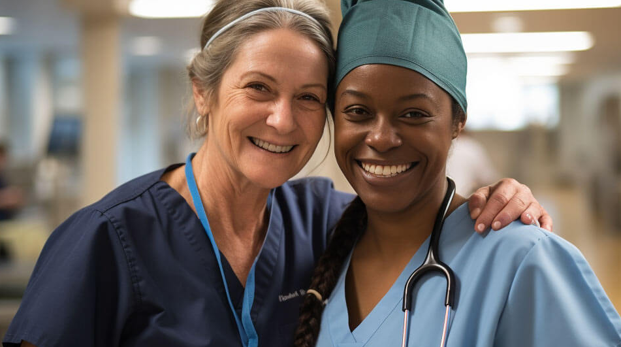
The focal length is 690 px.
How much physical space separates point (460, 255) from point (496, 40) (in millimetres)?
7214

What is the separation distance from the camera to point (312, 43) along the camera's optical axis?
1.41m

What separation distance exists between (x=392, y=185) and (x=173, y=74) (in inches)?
595

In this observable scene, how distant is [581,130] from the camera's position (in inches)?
750

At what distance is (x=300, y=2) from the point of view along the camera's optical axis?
146 cm

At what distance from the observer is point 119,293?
4.36ft

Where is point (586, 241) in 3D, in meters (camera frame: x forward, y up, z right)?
(10.08, -1.01, 4.11)

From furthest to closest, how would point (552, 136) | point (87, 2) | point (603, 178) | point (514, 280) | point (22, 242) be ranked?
point (552, 136)
point (603, 178)
point (22, 242)
point (87, 2)
point (514, 280)

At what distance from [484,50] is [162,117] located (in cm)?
915

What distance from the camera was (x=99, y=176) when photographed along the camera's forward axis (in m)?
4.64

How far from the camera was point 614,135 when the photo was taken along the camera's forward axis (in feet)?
42.7

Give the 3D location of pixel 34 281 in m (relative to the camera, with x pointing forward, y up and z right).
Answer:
(1.32, -0.20, -0.52)

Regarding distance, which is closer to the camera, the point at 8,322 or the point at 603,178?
the point at 8,322

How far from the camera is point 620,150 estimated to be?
12.6 meters

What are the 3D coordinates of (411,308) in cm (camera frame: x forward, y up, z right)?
(132, -26, 19)

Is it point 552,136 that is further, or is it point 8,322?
point 552,136

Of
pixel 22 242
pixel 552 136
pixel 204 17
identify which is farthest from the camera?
pixel 552 136

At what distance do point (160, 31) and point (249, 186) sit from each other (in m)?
8.88

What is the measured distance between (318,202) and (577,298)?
75cm

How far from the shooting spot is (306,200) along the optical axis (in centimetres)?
174

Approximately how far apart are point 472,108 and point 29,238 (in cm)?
1455

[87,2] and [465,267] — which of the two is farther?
[87,2]

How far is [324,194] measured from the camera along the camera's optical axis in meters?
1.80
